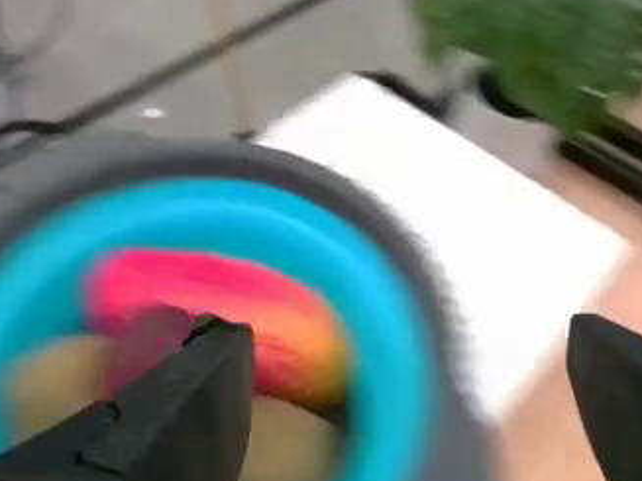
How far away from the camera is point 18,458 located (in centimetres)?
6.3

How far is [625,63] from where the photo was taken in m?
0.416

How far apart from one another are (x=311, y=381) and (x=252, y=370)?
0.550 ft

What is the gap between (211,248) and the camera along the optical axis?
30.5 centimetres

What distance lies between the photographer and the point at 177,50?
1.985 m

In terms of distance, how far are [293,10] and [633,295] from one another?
185.4 centimetres

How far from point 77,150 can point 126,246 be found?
0.155ft

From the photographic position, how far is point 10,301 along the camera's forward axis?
262 millimetres

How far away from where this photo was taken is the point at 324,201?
285 millimetres

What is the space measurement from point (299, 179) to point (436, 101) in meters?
0.334

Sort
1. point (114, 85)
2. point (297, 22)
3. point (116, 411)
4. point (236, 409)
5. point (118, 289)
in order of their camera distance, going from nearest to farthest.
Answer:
point (116, 411) < point (236, 409) < point (118, 289) < point (114, 85) < point (297, 22)

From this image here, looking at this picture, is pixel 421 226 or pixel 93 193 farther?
pixel 421 226

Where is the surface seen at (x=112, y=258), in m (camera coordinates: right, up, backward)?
(-0.089, -0.007, -0.278)

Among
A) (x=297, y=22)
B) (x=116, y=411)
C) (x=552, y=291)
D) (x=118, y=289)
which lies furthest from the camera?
(x=297, y=22)

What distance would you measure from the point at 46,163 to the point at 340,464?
176mm

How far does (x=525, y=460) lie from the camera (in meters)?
0.427

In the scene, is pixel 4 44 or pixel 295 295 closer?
pixel 295 295

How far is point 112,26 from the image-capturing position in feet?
6.715

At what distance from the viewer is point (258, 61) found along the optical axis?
77.48 inches

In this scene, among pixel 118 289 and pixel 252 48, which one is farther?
pixel 252 48

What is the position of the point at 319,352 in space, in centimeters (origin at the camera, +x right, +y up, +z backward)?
(-0.1, -4.7, -26.9)

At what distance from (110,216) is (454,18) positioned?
0.927 feet

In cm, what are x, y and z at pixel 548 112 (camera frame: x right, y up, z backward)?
(15.9, 8.9, -43.5)
